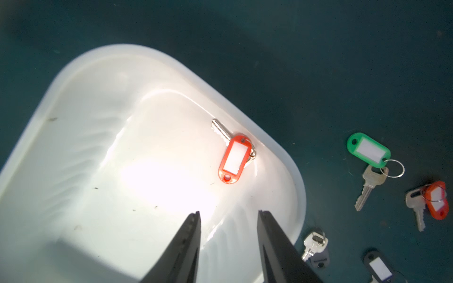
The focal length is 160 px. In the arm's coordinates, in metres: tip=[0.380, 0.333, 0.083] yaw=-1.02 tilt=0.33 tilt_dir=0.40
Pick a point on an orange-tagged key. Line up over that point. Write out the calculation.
Orange-tagged key: pixel (236, 155)
Spot straight below the gripper: (223, 182)
Offset right in the picture ≈ 0.013 m
Offset up in the picture ≈ 0.026 m
Picture right, in the arm's axes = (cos(yaw), sin(yaw)) = (cos(-1.02), sin(-1.02)) = (0.523, -0.852)
Picture up, in the arm's axes = (-sin(yaw), cos(yaw)) = (0.852, 0.523)
Move = offset right × picture right + offset up × picture up = 0.013 × (0.523, -0.852) + 0.026 × (0.852, 0.523) = (0.029, 0.003) m
Goal = tip + move = (0.380, 0.333) + (0.029, 0.003) = (0.409, 0.336) m
Length of the move = √(0.029² + 0.003²) = 0.029 m
Lined up before moving (within 0.02 m)? 0.029 ≥ 0.02, so no
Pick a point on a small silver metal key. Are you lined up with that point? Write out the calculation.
Small silver metal key: pixel (375, 179)
Spot straight below the gripper: (223, 182)
Offset right in the picture ≈ 0.164 m
Offset up in the picture ≈ -0.001 m
Picture right, in the arm's axes = (cos(yaw), sin(yaw)) = (cos(-1.02), sin(-1.02)) = (0.523, -0.852)
Picture up, in the arm's axes = (-sin(yaw), cos(yaw)) = (0.852, 0.523)
Move = offset right × picture right + offset up × picture up = 0.164 × (0.523, -0.852) + (-0.001) × (0.852, 0.523) = (0.085, -0.140) m
Goal = tip + move = (0.380, 0.333) + (0.085, -0.140) = (0.465, 0.193) m
Length of the move = √(0.085² + (-0.140)²) = 0.164 m
Lined up (within 0.02 m)? 0.164 ≥ 0.02, so no
